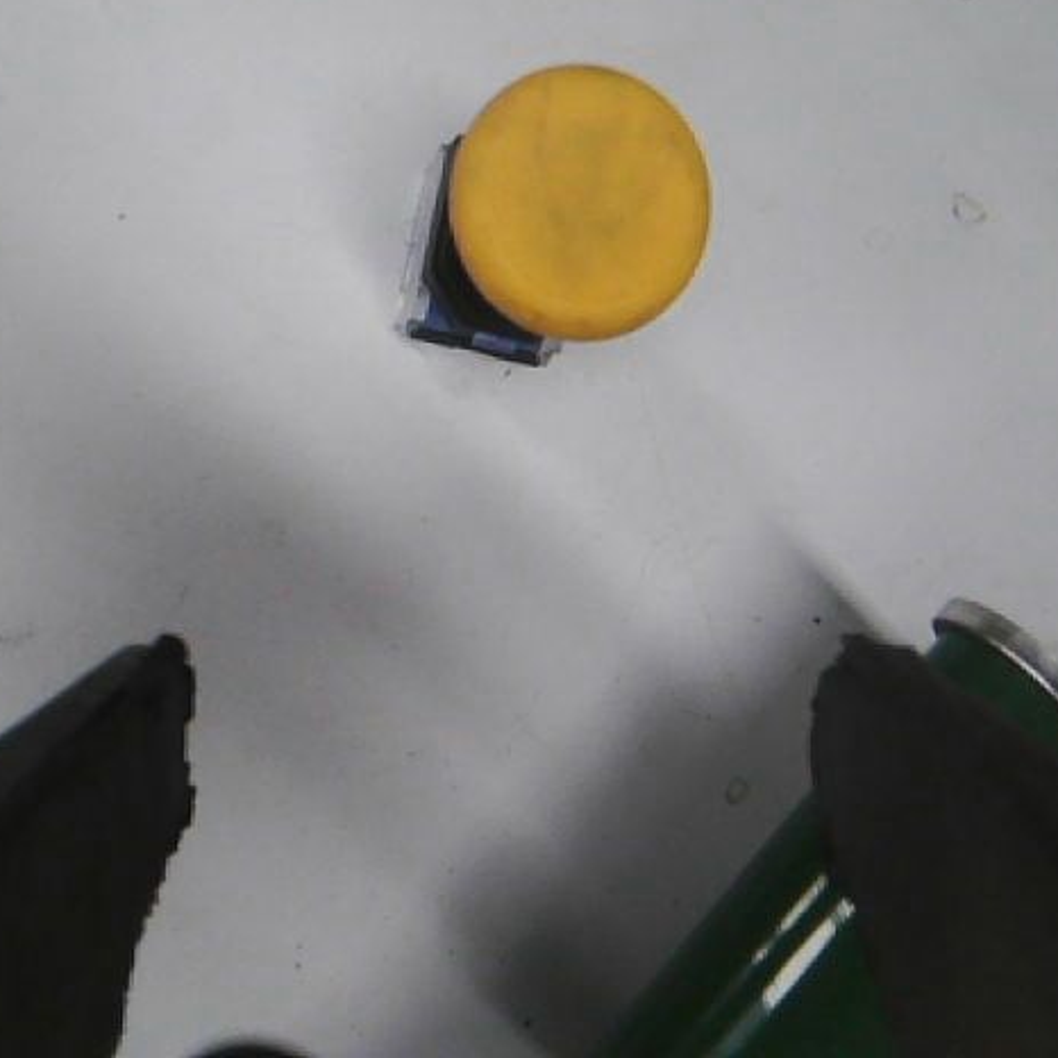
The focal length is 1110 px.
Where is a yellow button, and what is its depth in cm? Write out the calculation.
Pixel: (580, 182)
Edge pixels: (580, 66), (580, 339)
Size in the image = 339 − 66 = 273 px
Real size ≈ 3.8 cm
Depth = focal length × real size / size in the image = 1110 × 3.8 / 273 = 15.5 cm
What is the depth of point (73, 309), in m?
0.21
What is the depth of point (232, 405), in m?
0.22
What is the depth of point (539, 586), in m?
0.23
